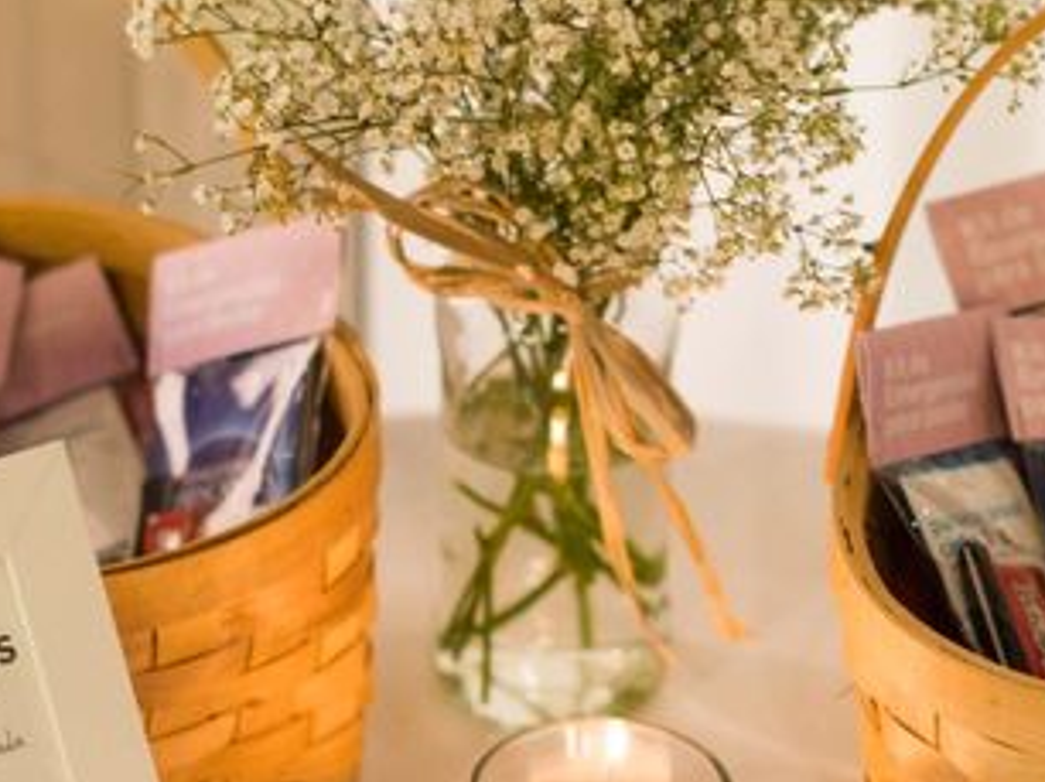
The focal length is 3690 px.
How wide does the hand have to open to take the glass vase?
~0.065 m

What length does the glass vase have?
~0.120 m

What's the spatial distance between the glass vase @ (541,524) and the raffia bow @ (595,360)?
~0.083 m

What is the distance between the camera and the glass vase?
~1.072 m

